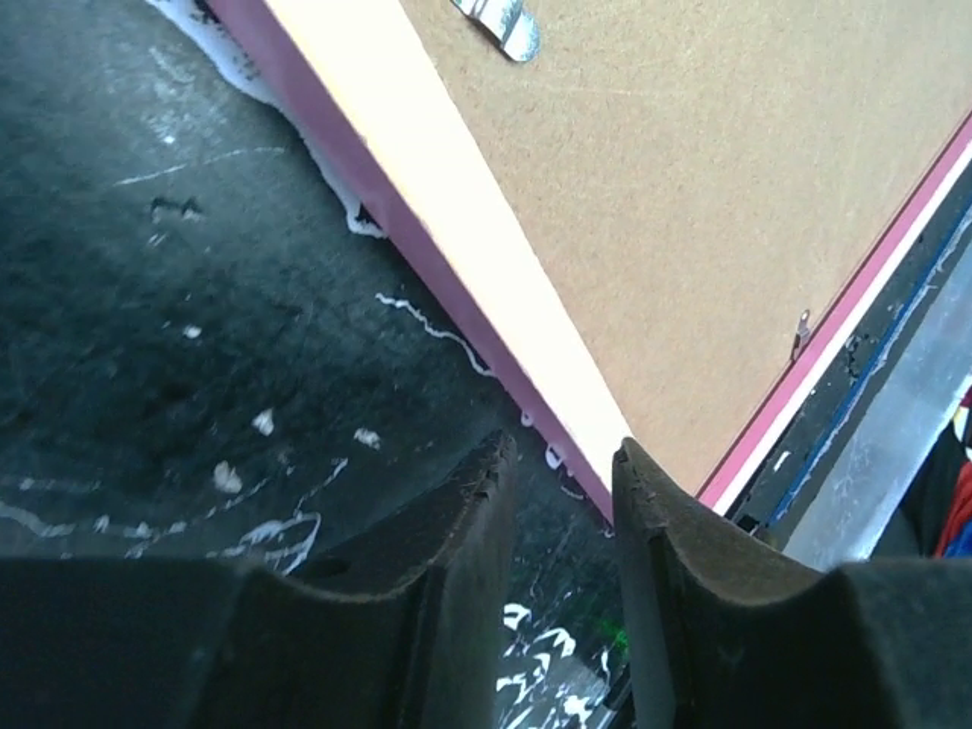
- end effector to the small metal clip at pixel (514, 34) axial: 4 centimeters
